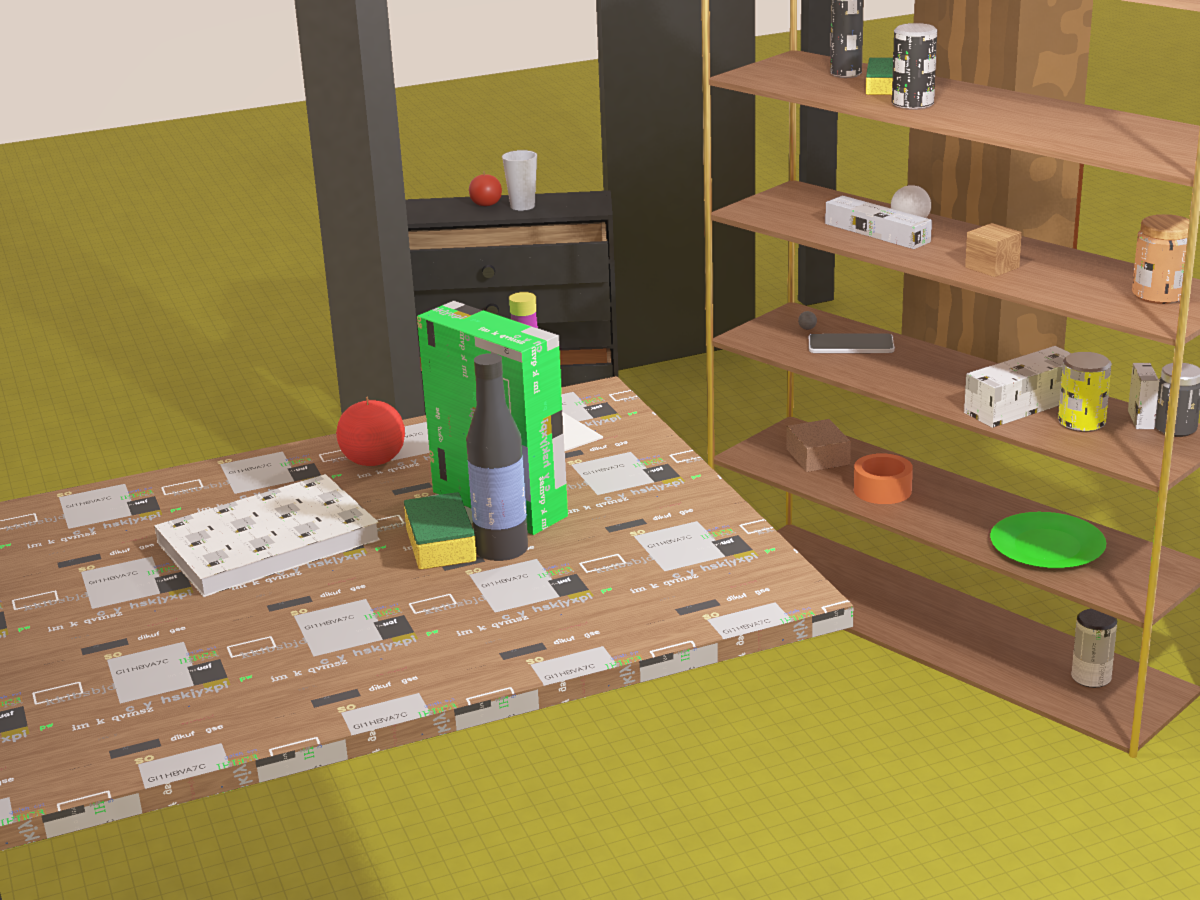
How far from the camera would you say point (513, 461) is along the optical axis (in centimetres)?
196.6

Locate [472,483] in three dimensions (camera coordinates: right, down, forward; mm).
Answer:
(-139, 37, 1983)

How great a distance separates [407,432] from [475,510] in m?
0.344

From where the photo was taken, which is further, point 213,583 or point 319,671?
point 213,583

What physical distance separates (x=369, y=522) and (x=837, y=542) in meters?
1.688

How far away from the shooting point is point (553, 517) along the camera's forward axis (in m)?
2.076

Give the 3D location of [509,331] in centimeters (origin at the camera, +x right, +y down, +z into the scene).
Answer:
(-10.0, -13.1, 200.8)

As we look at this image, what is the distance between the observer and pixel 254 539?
79.86 inches

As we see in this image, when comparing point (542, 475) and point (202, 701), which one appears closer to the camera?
point (202, 701)

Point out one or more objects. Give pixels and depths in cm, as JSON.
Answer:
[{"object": "sponge", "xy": [439, 530], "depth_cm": 200.1}, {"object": "book", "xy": [265, 534], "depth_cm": 203.8}]

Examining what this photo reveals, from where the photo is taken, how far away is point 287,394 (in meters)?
4.299

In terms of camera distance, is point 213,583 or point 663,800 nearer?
point 213,583

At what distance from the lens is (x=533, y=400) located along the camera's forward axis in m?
1.993

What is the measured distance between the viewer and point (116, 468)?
3.986m

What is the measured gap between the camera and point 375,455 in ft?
7.202

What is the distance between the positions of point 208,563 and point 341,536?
0.491 feet

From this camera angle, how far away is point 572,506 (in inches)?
83.37

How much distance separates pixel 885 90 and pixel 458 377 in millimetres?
1177
